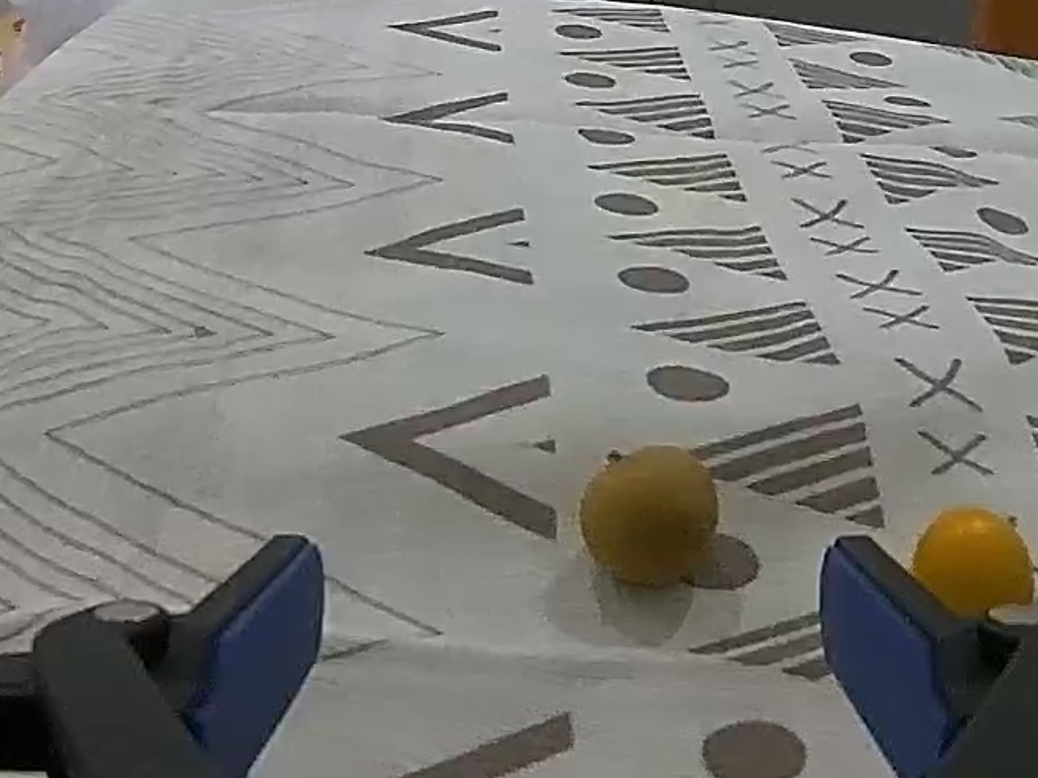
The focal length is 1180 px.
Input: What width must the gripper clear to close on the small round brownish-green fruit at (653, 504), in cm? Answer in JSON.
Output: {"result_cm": 2.6}
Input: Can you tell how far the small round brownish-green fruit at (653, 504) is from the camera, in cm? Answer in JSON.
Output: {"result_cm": 21.4}
